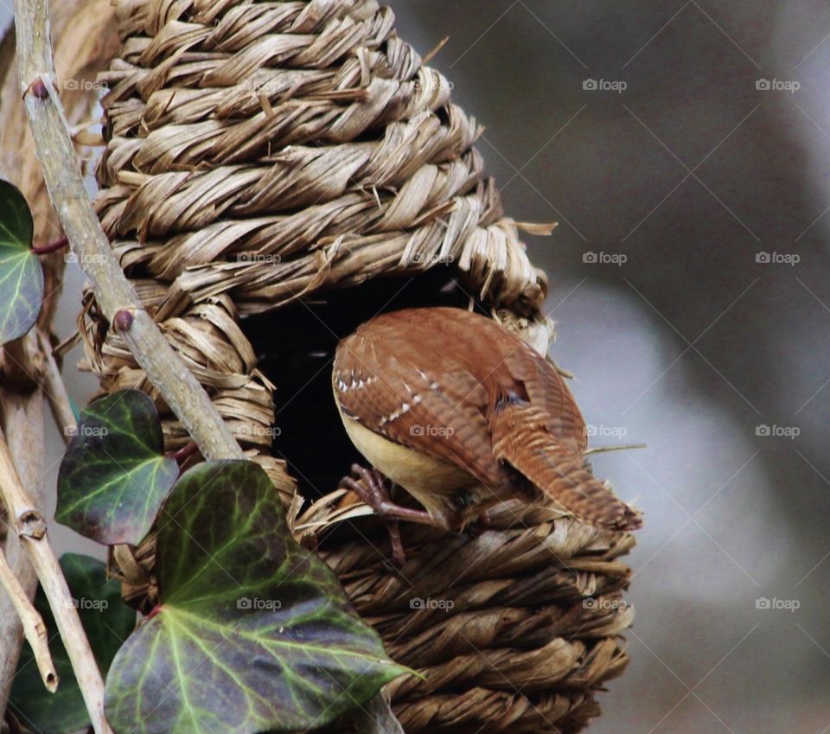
Input: How wide is the variegated ivy leaf at (x=241, y=622) where the fingers would close on it? Use a full sentence.
Output: The span of the variegated ivy leaf at (x=241, y=622) from edge to edge is 5.7 cm.
Input: The brown bird less wide than 4 cm?
Output: No.
Input: Ranking the ivy leaf at (x=101, y=640) and the variegated ivy leaf at (x=241, y=622) by distance from the camera, which comes out farther? Use a full sentence.
Output: Of the two, the ivy leaf at (x=101, y=640) and the variegated ivy leaf at (x=241, y=622), the farther is the ivy leaf.
Input: Quick one: depth of the brown bird? Use a full sentence.
Output: The picture puts the brown bird at a depth of 34.3 cm.
